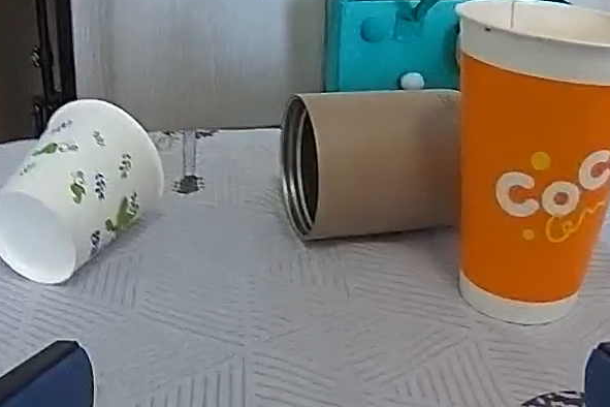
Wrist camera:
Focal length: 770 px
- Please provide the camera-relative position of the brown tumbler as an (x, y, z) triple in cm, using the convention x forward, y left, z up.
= 37.2, -1.9, -0.2
